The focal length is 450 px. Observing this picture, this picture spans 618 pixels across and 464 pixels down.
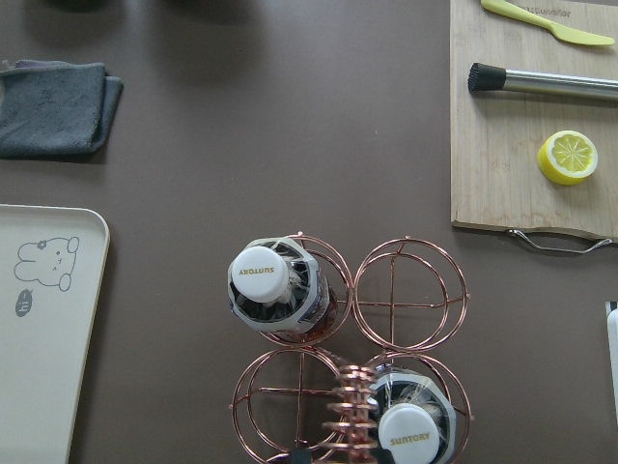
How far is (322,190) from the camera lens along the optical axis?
0.513 meters

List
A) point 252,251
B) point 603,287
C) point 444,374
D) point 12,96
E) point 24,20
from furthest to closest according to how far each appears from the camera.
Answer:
1. point 24,20
2. point 12,96
3. point 603,287
4. point 444,374
5. point 252,251

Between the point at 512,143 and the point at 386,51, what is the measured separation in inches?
7.69

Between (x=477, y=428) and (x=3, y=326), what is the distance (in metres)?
0.486

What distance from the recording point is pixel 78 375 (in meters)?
0.437

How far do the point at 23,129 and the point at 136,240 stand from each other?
19.1cm

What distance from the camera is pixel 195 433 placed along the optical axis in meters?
0.430

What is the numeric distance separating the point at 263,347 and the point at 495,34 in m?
0.491

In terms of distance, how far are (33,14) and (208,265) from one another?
1.365 ft

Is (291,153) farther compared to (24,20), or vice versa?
(24,20)

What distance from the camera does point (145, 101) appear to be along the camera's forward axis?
54.3 centimetres

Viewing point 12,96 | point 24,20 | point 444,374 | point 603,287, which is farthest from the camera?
point 24,20

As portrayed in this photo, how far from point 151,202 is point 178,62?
0.190 m

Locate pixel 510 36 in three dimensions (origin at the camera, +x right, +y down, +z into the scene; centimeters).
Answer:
(26.1, -25.8, 58.3)

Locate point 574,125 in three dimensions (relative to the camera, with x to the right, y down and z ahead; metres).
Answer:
(0.316, -0.130, 0.534)

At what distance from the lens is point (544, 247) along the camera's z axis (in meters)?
0.491

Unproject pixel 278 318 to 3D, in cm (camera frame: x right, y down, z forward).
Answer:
(-2.1, 5.7, 30.3)

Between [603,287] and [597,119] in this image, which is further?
[597,119]

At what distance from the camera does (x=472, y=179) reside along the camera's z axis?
0.508m

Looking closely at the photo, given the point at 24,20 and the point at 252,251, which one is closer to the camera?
the point at 252,251

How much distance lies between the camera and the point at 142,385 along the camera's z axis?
1.452 ft

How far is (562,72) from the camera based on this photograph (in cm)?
56.5

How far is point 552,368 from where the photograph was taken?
0.459 meters
